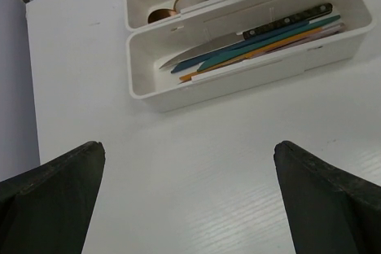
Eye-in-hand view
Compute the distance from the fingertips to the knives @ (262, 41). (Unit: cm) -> 29.4 cm
